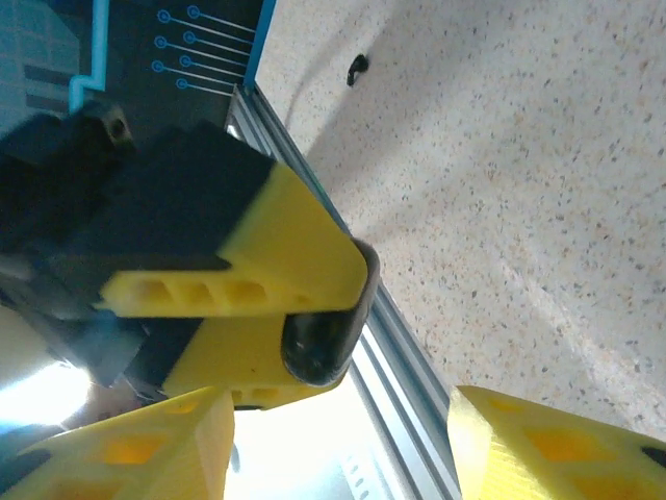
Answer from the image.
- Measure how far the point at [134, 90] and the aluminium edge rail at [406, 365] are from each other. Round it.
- around 60 centimeters
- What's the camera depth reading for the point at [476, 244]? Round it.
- around 27 centimeters
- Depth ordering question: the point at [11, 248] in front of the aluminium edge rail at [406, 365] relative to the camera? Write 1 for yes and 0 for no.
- 1
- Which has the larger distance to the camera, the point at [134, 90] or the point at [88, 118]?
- the point at [134, 90]
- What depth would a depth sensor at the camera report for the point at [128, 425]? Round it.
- around 7 centimeters
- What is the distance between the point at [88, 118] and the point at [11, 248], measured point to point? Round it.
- around 4 centimeters
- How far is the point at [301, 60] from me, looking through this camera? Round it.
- around 49 centimeters
